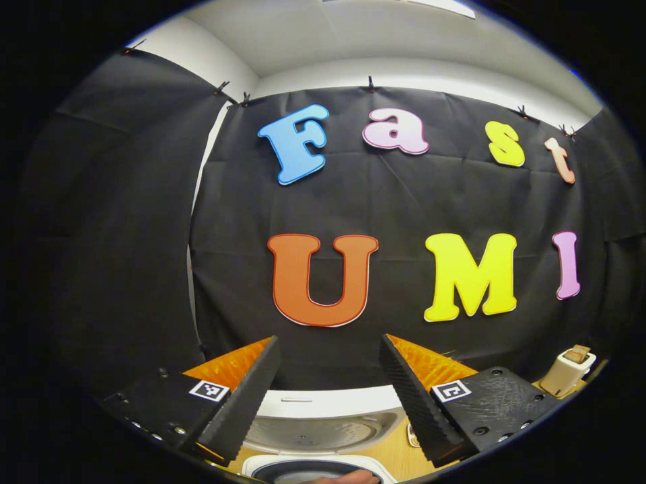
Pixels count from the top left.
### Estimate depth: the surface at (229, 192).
Roughly 65.1 centimetres.

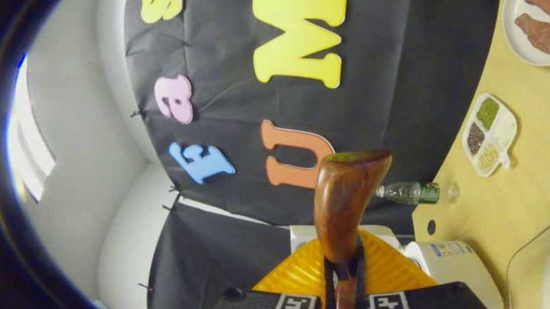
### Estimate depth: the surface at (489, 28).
Roughly 27.3 centimetres.

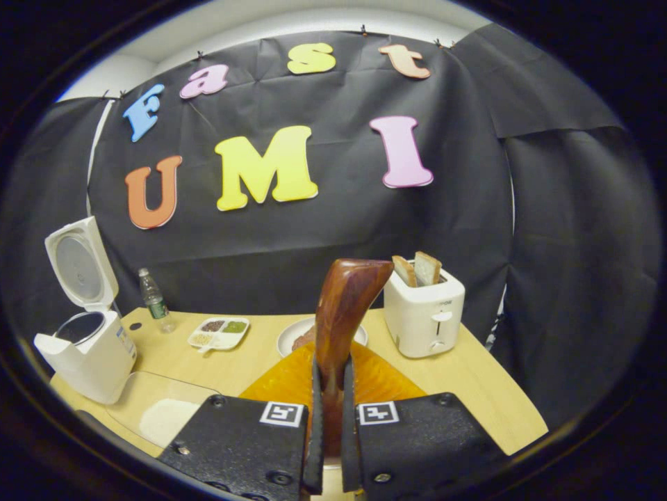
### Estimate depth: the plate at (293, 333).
Roughly 51.1 centimetres.

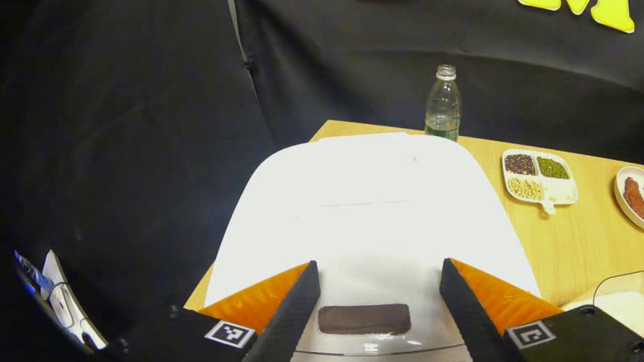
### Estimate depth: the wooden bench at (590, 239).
Roughly 23.7 centimetres.

